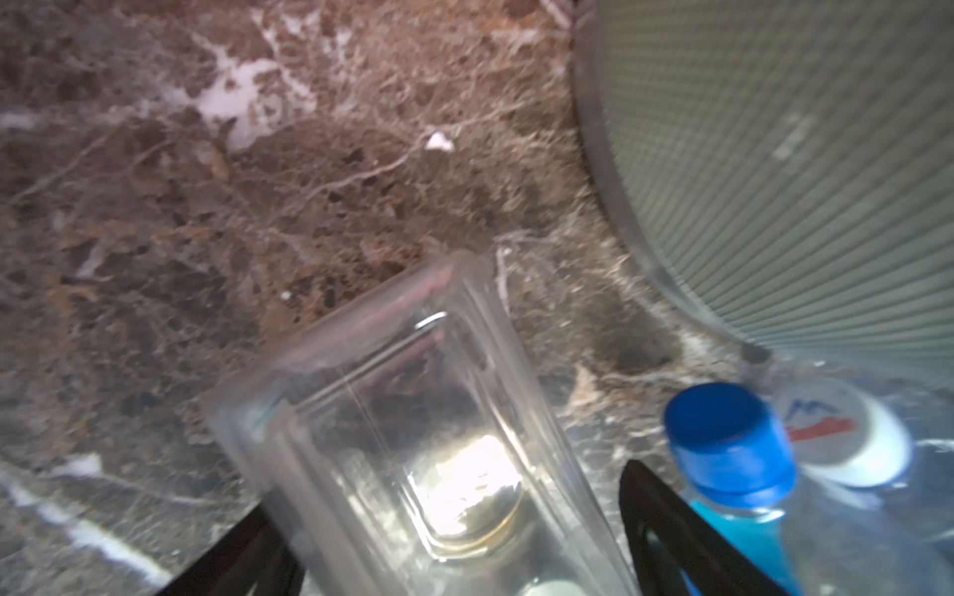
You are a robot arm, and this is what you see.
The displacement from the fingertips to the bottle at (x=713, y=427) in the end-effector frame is 7 cm right, 1 cm up and 1 cm forward.
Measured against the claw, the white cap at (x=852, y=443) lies right.
